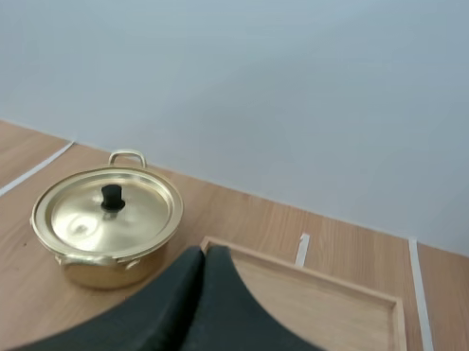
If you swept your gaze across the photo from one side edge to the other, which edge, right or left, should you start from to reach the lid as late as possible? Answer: right
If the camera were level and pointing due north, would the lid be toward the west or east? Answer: west
